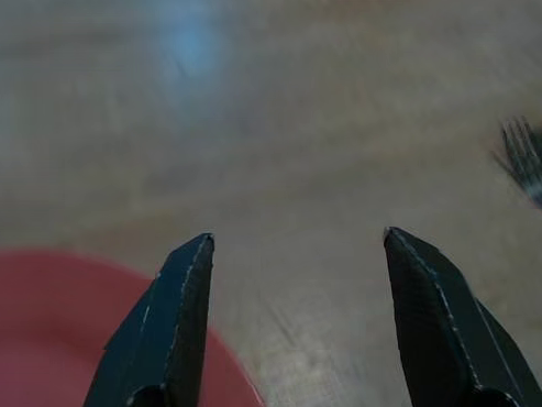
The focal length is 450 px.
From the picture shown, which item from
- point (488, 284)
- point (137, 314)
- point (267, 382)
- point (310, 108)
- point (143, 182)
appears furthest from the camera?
point (310, 108)

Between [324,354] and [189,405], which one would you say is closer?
[189,405]

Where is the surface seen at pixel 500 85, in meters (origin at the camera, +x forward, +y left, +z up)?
(0.291, -0.150, 0.077)

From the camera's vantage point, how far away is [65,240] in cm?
20.5

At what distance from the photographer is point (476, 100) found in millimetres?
280

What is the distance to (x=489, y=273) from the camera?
19.9 centimetres

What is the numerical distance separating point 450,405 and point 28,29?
364 millimetres

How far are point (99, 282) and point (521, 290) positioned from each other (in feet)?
0.569

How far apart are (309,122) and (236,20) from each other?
0.433ft

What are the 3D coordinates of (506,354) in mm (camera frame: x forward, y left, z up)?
(70, -36, -23)

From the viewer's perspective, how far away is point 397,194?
228 millimetres

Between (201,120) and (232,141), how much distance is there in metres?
0.026

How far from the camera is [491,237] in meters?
0.212

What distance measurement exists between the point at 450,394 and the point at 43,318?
14.4 centimetres

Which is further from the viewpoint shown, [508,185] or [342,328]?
[508,185]

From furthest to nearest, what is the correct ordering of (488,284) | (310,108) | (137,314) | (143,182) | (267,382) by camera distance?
(310,108)
(143,182)
(488,284)
(267,382)
(137,314)

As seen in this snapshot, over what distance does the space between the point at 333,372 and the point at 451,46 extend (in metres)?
0.257

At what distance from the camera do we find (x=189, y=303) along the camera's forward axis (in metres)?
0.083

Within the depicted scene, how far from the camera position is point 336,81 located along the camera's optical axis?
28.9 centimetres

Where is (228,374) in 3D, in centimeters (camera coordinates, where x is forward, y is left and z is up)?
(14.9, 1.4, -5.7)

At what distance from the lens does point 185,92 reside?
276 millimetres

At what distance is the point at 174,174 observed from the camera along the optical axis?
232 millimetres

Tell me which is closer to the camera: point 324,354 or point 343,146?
point 324,354
